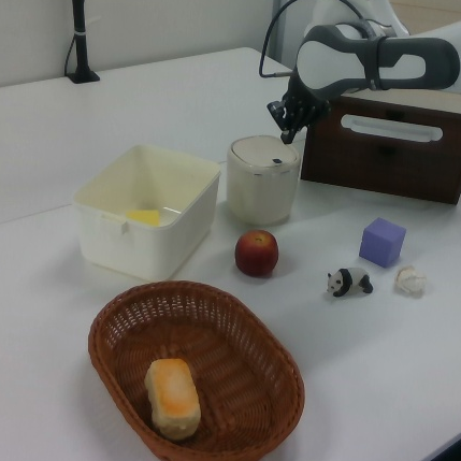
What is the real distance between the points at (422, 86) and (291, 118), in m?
0.39
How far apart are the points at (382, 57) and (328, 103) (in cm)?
35.2
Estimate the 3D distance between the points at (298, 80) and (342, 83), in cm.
21.0
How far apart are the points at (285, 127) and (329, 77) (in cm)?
28.1
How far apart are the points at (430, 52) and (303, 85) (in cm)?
33.1
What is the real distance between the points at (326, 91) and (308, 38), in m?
0.08
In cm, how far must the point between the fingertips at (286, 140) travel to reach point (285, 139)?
1.5
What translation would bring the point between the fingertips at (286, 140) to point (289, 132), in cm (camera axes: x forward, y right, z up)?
-2.8, 0.5, 1.1
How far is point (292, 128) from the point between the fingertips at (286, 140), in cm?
4.8
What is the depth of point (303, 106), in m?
1.12
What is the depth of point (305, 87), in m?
1.08
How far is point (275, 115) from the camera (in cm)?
112.5
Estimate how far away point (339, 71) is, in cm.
87.3
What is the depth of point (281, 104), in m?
1.12
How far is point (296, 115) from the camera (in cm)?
113.9
